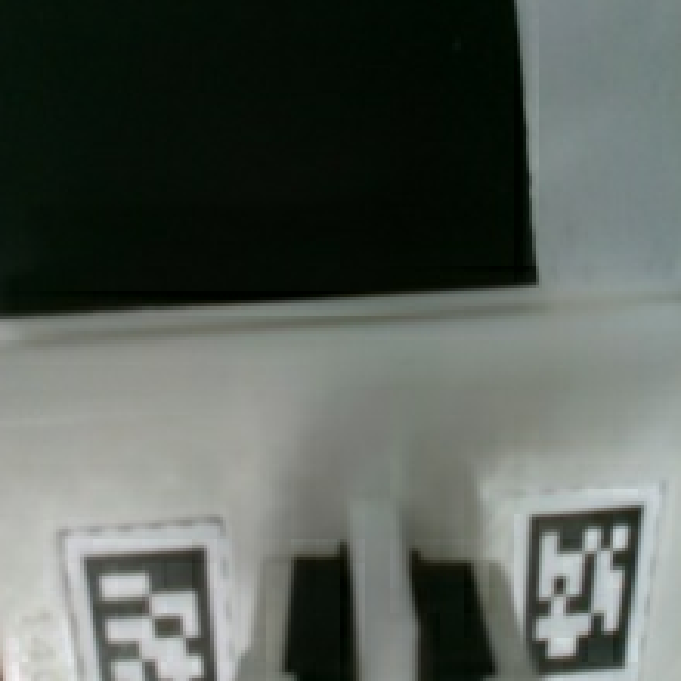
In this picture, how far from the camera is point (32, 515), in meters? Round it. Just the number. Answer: 0.08
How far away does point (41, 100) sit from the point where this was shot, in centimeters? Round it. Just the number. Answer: 8
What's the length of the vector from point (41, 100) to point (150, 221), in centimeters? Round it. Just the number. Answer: 2
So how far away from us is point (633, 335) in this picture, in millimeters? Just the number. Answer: 75
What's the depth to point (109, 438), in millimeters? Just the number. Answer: 74
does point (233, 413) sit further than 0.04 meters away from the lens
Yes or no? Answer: yes
